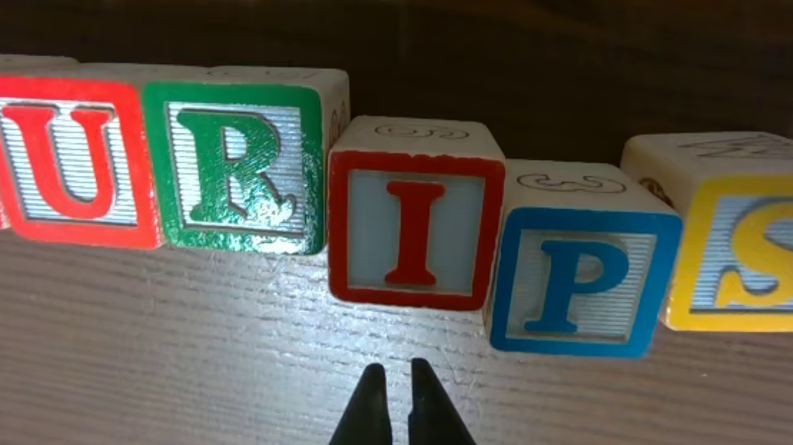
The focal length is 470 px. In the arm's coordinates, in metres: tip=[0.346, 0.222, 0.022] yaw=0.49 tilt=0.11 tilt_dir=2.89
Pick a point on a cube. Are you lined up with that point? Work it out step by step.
Cube: pixel (755, 186)
Where the gripper would land: (395, 321)
Gap right in the picture ≈ 0.059 m
Gap up in the picture ≈ 0.047 m
Picture right, in the arm's axes = (cos(yaw), sin(yaw)) = (cos(0.49), sin(0.49)) = (0.882, 0.471)
Picture up, in the arm's axes = (-sin(yaw), cos(yaw)) = (-0.471, 0.882)
Move = gap right * picture right + gap up * picture up = 0.059 * (0.882, 0.471) + 0.047 * (-0.471, 0.882) = (0.030, 0.069) m
Goal = tip + move = (0.346, 0.222) + (0.030, 0.069) = (0.376, 0.291) m
Length of the move = sqrt(0.030^2 + 0.069^2) = 0.075 m
Lined up (within 0.02 m)? 0.075 >= 0.02, so no
